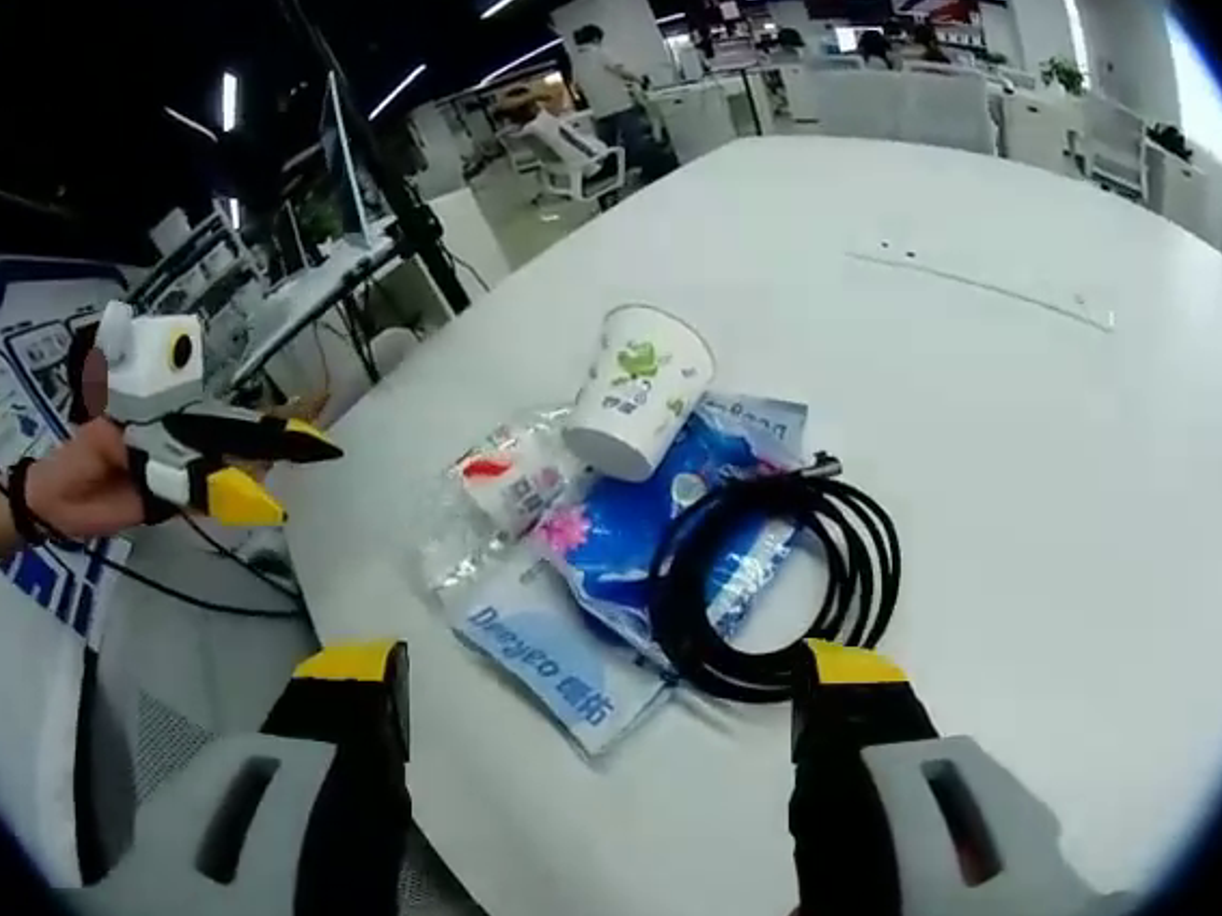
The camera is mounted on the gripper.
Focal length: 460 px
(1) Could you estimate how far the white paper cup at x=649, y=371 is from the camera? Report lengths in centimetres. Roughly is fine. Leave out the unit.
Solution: 23
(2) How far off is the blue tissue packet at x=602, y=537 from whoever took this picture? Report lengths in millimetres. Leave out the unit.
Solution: 236
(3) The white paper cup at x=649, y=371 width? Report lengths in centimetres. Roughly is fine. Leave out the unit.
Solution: 6
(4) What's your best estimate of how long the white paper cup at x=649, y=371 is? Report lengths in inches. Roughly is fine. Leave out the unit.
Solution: 4
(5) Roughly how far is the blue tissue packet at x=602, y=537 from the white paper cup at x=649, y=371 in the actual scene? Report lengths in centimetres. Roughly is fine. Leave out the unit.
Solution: 9
